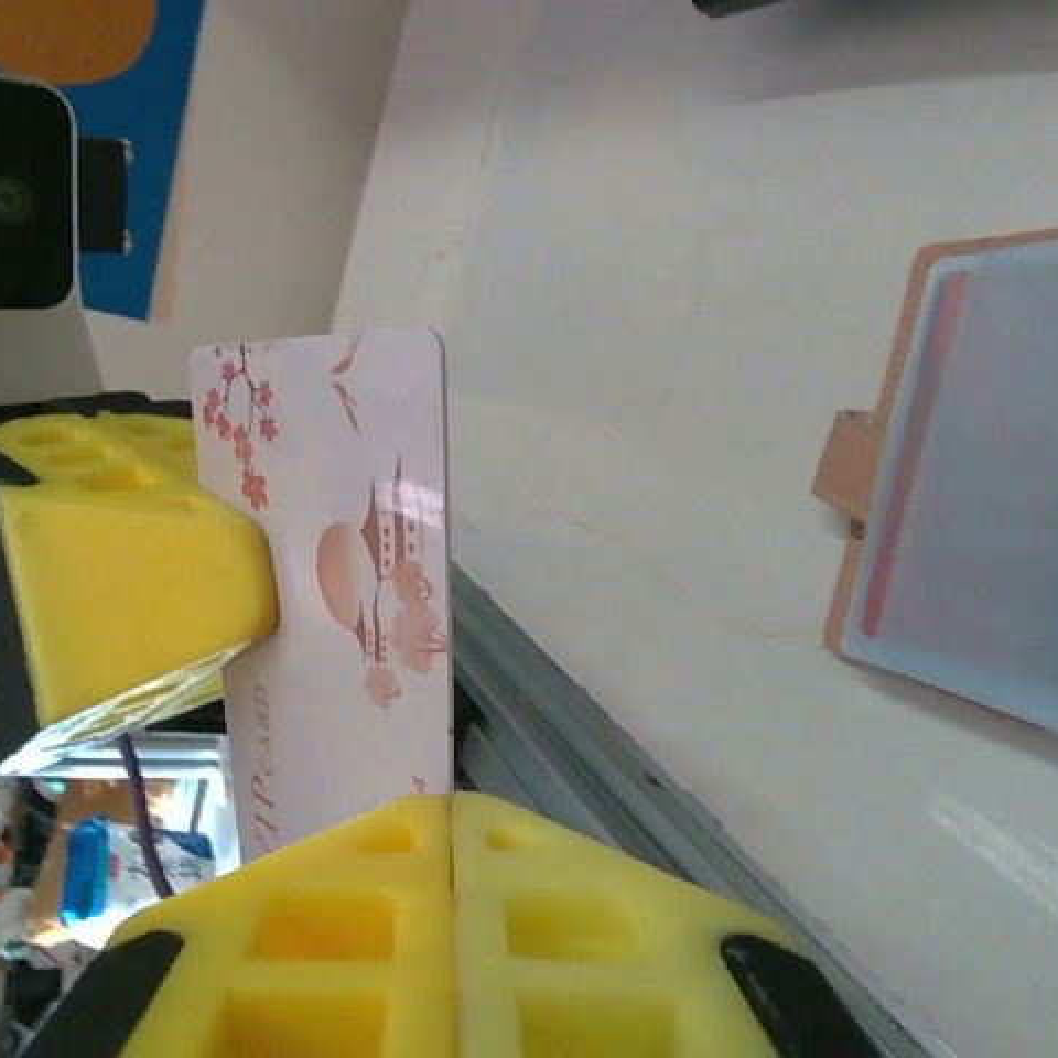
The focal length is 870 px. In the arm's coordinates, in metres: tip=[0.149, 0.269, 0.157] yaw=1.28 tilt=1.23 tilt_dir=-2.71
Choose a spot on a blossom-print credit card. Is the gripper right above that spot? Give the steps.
Blossom-print credit card: pixel (369, 554)
Where the gripper would land: right of the picture
Error right in the picture: about 0.000 m
Error up in the picture: about 0.030 m
Picture right, in the arm's axes = (cos(yaw), sin(yaw)) = (cos(1.28), sin(1.28)) = (0.287, 0.958)
Picture up, in the arm's axes = (-sin(yaw), cos(yaw)) = (-0.958, 0.287)
Move = error right * picture right + error up * picture up = 0.000 * (0.287, 0.958) + 0.030 * (-0.958, 0.287) = (-0.029, 0.009) m
New position = tip + move = (0.149, 0.269) + (-0.029, 0.009) = (0.120, 0.278) m
Distance to move = sqrt((-0.029)^2 + 0.009^2) = 0.030 m
Lined up (within 0.02 m)? 0.030 >= 0.02, so no
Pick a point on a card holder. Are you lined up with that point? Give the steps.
Card holder: pixel (1019, 508)
Where the gripper would land: right of the picture
Error right in the picture: about -0.005 m
Error up in the picture: about 0.062 m
Picture right, in the arm's axes = (cos(yaw), sin(yaw)) = (cos(1.28), sin(1.28)) = (0.287, 0.958)
Picture up, in the arm's axes = (-sin(yaw), cos(yaw)) = (-0.958, 0.287)
Move = error right * picture right + error up * picture up = -0.005 * (0.287, 0.958) + 0.062 * (-0.958, 0.287) = (-0.061, 0.013) m
New position = tip + move = (0.149, 0.269) + (-0.061, 0.013) = (0.088, 0.282) m
Distance to move = sqrt((-0.061)^2 + 0.013^2) = 0.062 m
Lined up (within 0.02 m)? 0.062 >= 0.02, so no
